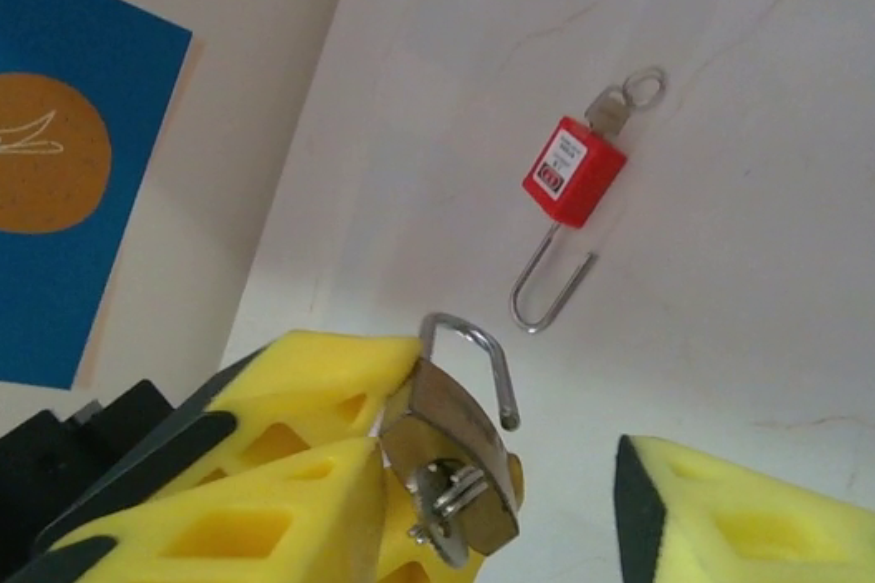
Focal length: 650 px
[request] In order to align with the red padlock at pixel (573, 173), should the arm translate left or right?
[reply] Right
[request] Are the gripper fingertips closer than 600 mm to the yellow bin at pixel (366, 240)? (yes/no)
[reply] This photo doesn't show any yellow bin.
